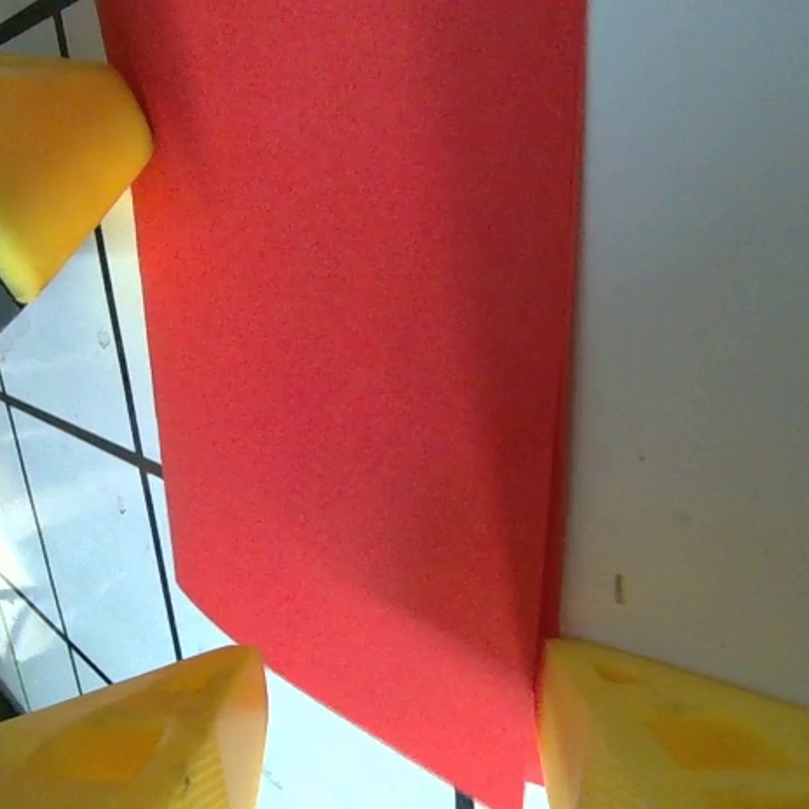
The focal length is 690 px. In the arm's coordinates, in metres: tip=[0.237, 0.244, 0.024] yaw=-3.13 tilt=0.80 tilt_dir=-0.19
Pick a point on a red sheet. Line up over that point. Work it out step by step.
Red sheet: at (358, 187)
Where the gripper would land: (461, 636)
Error right in the image ≈ -0.017 m
Error up in the image ≈ 0.063 m
Image right, in the arm's axes = (cos(yaw), sin(yaw)) = (cos(-3.13), sin(-3.13)) = (-1.000, -0.012)
Image up, in the arm's axes = (-sin(yaw), cos(yaw)) = (0.012, -1.000)
Move = error right × image right + error up × image up = -0.017 × (-1.000, -0.012) + 0.063 × (0.012, -1.000) = (0.018, -0.063) m
Goal = tip + move = (0.237, 0.244) + (0.018, -0.063) = (0.255, 0.181) m
Distance to move = √(0.018² + (-0.063)²) = 0.066 m
Lined up to begin with (within 0.02 m)? 0.066 ≥ 0.02, so no
